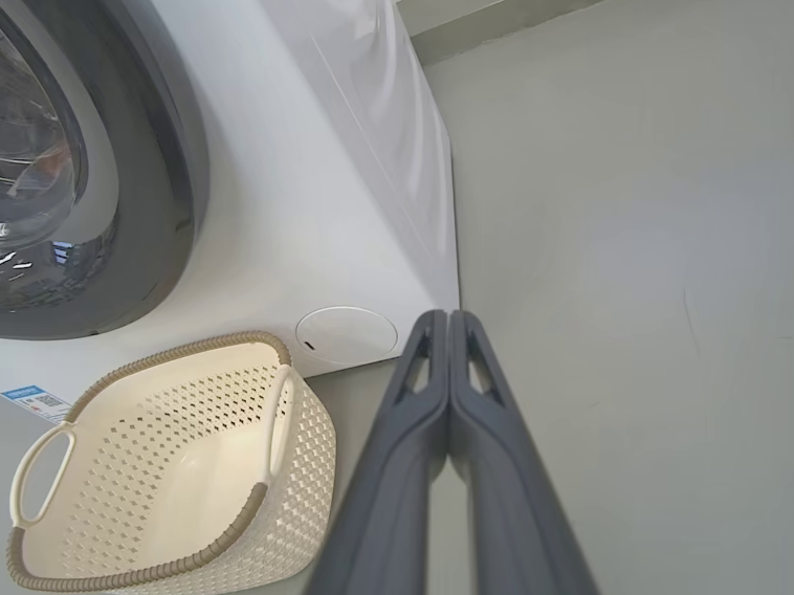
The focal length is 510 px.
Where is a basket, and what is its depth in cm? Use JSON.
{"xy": [182, 512], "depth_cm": 56.2}
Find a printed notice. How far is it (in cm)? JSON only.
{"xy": [34, 397], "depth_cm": 62.2}
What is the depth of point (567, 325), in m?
0.51
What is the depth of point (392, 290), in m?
0.48
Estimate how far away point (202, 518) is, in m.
0.55
